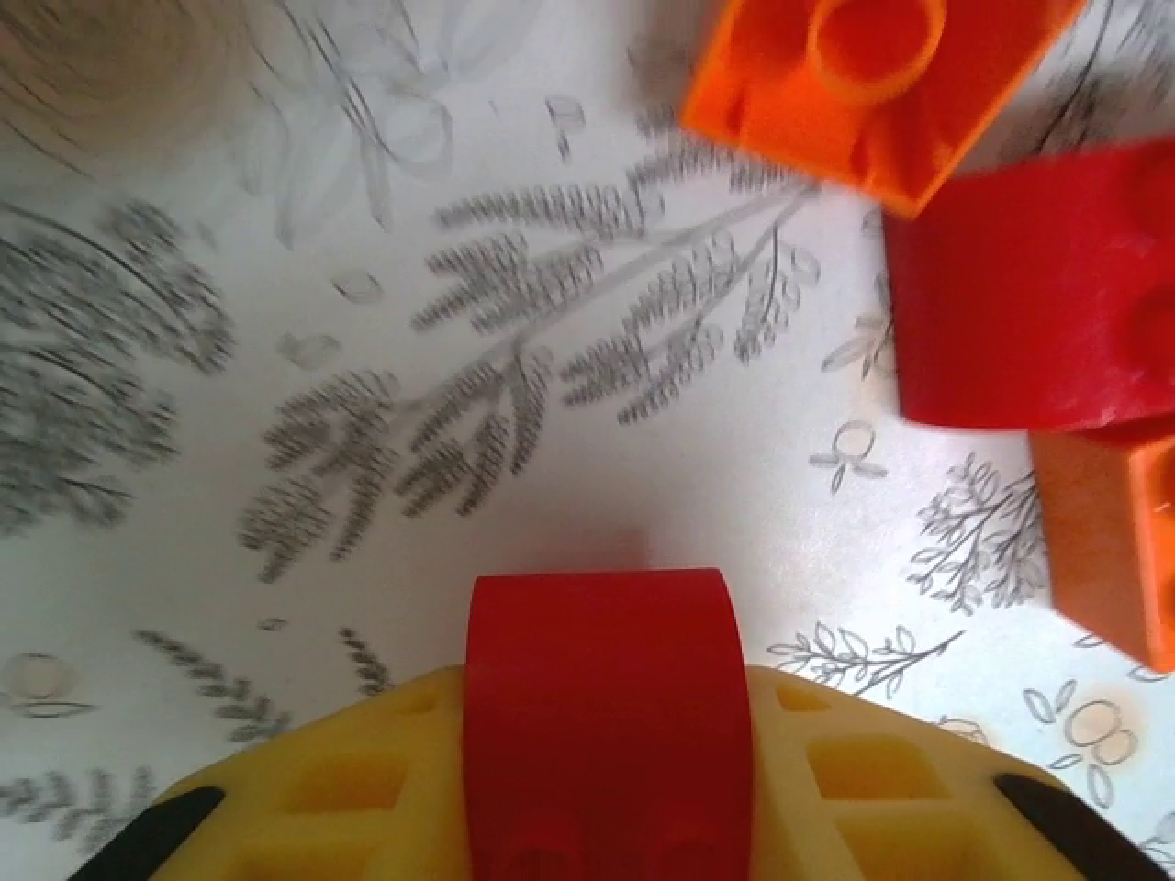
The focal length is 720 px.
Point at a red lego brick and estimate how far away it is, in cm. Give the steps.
Location: (1034, 274)
Opposite edges: (1027, 163), (1051, 430)
Apparent size = sqrt((1051 - 1027)^2 + (430 - 163)^2) = 268 px
True size: about 3.1 cm
Depth = focal length * true size / apparent size = 720 * 3.1 / 268 = 8.3 cm
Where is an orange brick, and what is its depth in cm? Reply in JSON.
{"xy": [871, 96], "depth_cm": 8.2}
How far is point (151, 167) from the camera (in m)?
0.088
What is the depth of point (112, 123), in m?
0.087
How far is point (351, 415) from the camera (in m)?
0.096
